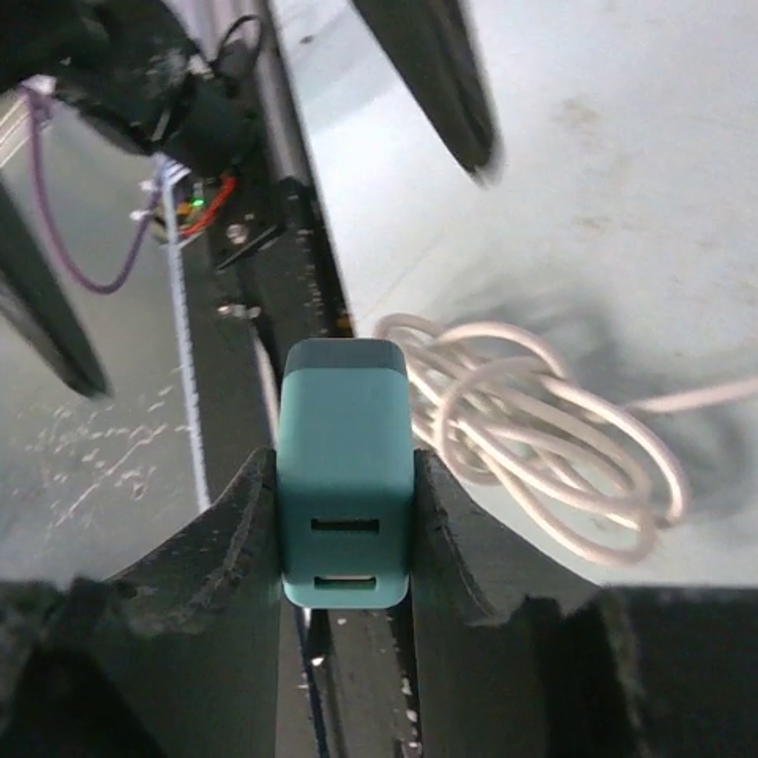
How much is the width of the teal plug block near x=343, y=438, in mm? Leave out the unit.
24

The teal plug block near x=343, y=438 — real length, in mm? Leave out the unit.
54

